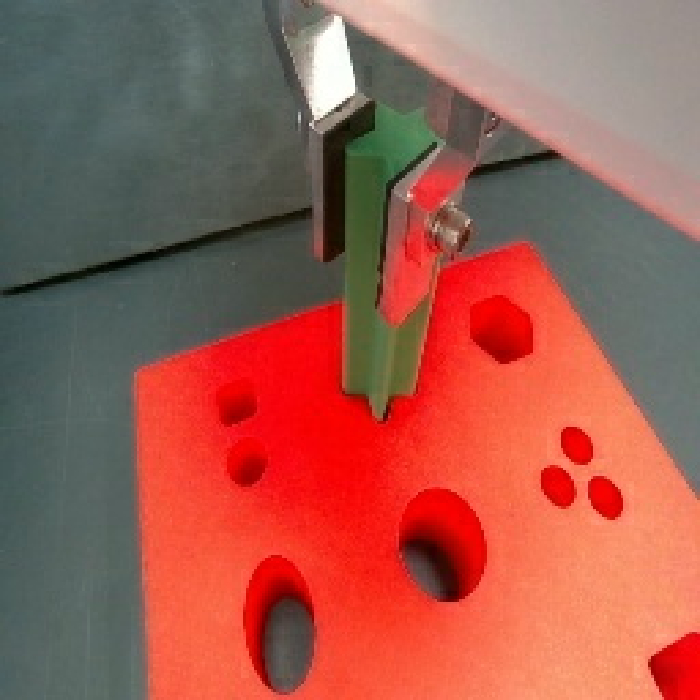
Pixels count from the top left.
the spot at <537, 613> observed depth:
165 millimetres
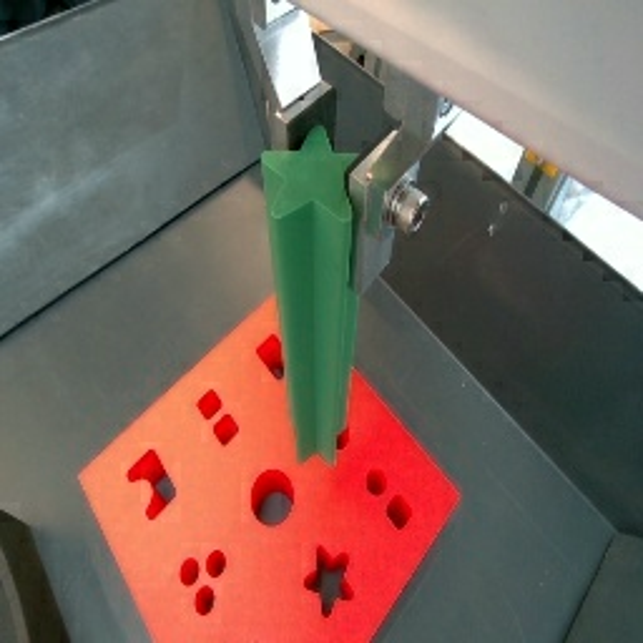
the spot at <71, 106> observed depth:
437 millimetres
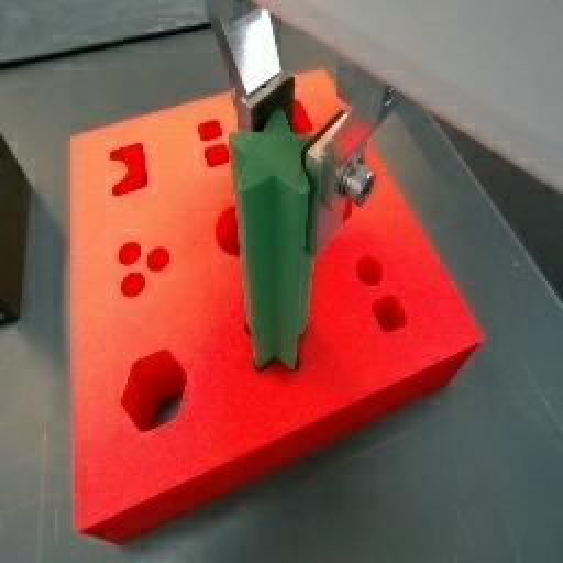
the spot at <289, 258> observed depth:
142 millimetres
